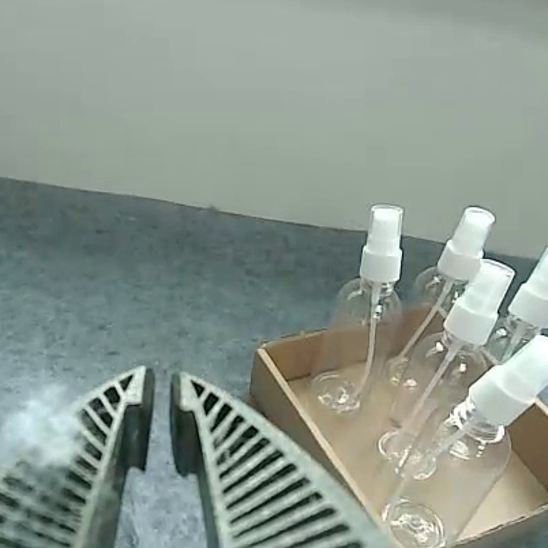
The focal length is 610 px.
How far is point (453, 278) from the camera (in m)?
0.37
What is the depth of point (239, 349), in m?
0.45
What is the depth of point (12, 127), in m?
0.57
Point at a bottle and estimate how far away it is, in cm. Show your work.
Position in the image: (368, 301)
Endpoints: (337, 299), (400, 322)
Size in the image = √((400 - 337)² + (322 - 299)²) = 67 px
Actual size ≈ 3.9 cm
Depth = focal length × actual size / size in the image = 610 × 3.9 / 67 = 35.5 cm
